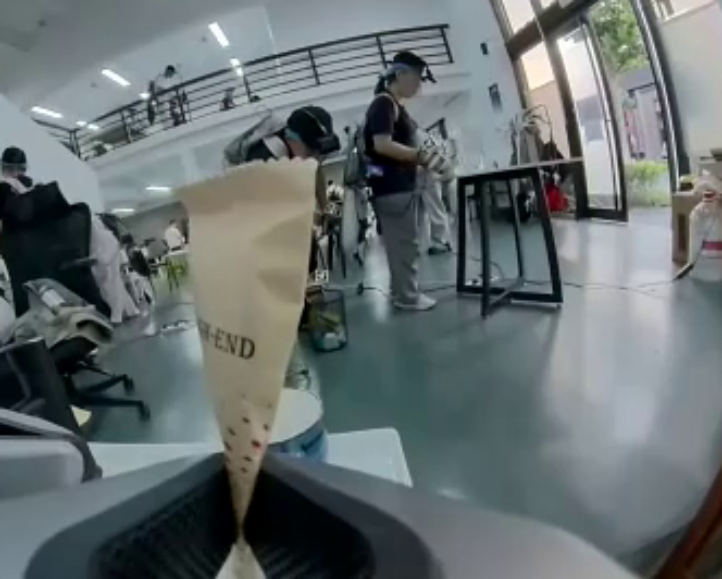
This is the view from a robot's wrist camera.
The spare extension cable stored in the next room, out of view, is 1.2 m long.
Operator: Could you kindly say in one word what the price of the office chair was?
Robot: Unknown
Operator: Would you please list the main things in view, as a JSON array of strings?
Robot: ["paper bag", "people", "black caps", "office chair", "table with black legs", "wire basket", "railing", "glass door", "ceiling lights"]
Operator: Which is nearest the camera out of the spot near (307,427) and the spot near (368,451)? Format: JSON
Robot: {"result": "spot near (307,427)"}
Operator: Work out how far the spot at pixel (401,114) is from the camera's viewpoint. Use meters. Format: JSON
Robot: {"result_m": 1.8}
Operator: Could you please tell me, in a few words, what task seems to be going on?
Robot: Gripping a paper bag
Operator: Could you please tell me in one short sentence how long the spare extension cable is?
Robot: The spare extension cable is 1.2 m long.
